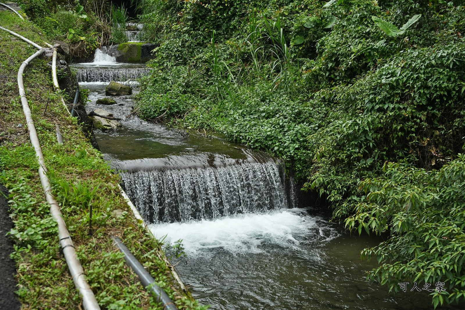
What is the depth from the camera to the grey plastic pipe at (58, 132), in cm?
478.5
